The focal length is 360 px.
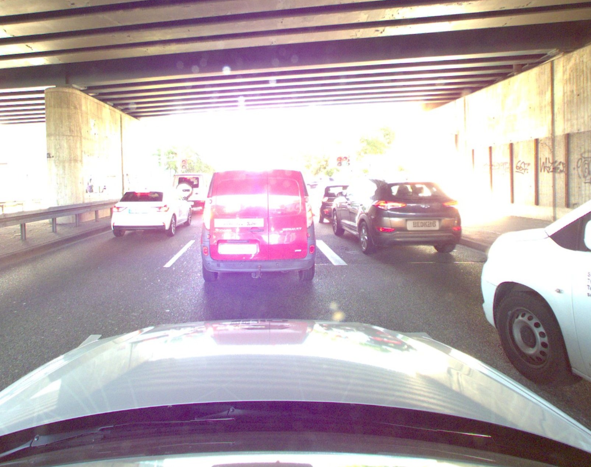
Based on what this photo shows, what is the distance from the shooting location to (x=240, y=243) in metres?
5.23

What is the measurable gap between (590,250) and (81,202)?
1342cm

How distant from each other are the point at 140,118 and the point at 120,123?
137 inches

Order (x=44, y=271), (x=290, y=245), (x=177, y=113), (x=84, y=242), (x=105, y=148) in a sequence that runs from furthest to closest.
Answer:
1. (x=177, y=113)
2. (x=105, y=148)
3. (x=84, y=242)
4. (x=44, y=271)
5. (x=290, y=245)

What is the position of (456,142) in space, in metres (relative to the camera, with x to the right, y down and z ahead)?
(6.65, -3.88, 15.64)

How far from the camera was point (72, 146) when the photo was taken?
11377 millimetres

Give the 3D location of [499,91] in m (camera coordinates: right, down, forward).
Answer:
(6.98, -4.93, 12.79)

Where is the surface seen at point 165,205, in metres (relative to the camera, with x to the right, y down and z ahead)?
(-3.72, -0.78, 9.69)

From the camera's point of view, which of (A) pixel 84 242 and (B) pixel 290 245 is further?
(A) pixel 84 242

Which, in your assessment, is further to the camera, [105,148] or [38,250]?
[105,148]

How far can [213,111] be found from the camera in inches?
724

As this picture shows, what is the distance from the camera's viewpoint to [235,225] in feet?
16.9

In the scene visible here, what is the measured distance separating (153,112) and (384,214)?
49.2 feet

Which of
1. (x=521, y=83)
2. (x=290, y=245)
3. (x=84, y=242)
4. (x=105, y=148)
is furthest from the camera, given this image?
(x=105, y=148)

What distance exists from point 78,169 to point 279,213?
10092 mm

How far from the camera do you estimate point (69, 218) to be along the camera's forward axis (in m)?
11.6

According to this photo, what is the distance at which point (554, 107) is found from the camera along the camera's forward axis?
1076 cm

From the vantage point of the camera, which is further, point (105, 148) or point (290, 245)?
point (105, 148)

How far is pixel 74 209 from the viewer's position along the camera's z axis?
1015 cm

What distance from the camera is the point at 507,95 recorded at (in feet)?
41.0

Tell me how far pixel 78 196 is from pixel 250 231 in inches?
383

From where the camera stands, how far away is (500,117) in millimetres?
12966

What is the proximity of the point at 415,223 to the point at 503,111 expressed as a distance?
8.39 metres
